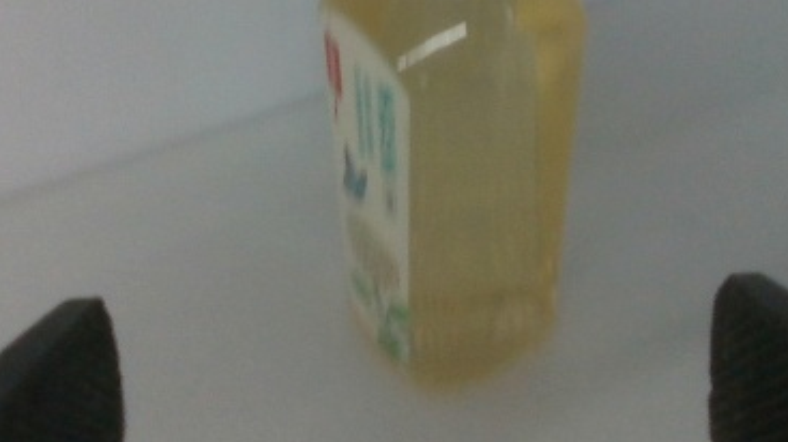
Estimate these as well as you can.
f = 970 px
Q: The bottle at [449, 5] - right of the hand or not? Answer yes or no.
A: Yes
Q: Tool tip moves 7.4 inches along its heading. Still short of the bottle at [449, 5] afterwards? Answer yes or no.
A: No
